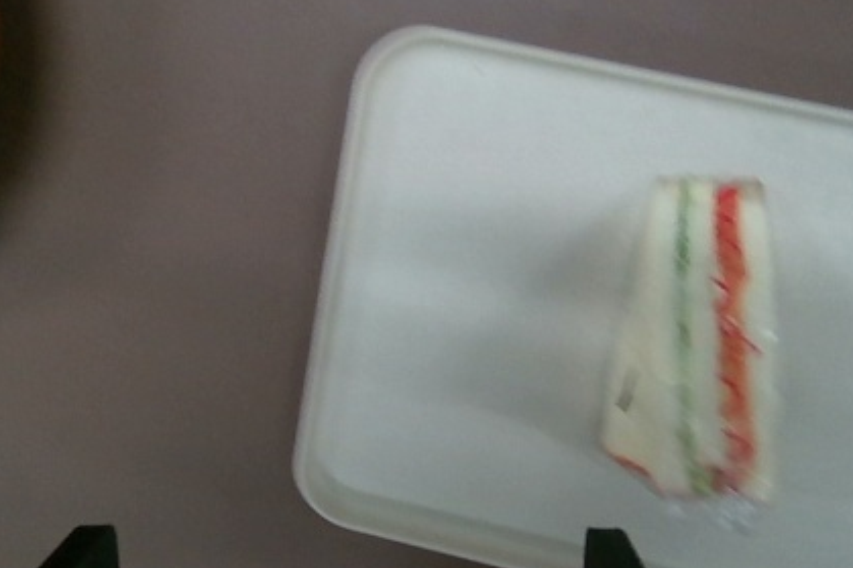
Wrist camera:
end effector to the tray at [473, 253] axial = 23.7 cm
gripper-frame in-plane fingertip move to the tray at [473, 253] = 4.1 cm right, 2.9 cm up
